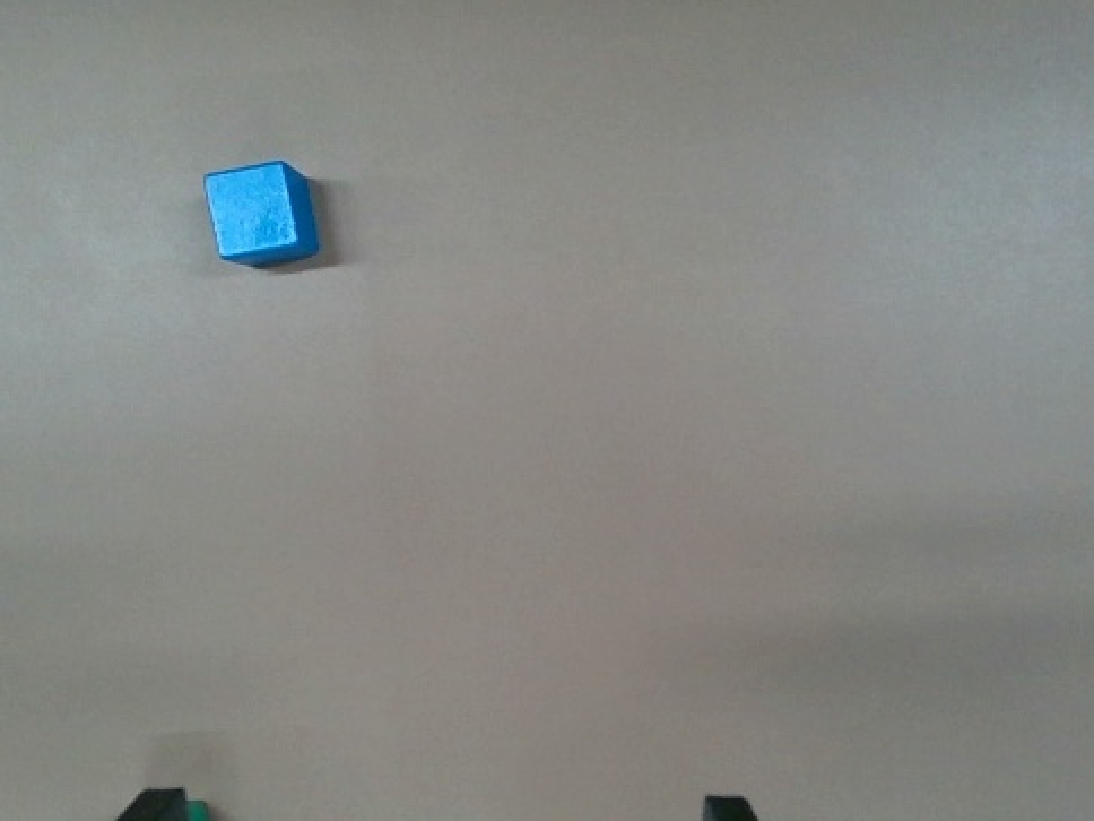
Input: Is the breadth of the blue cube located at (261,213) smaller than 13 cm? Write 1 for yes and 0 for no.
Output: 1
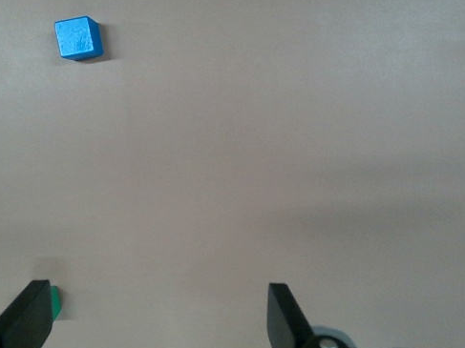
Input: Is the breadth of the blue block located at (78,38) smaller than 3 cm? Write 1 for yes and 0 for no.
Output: 0
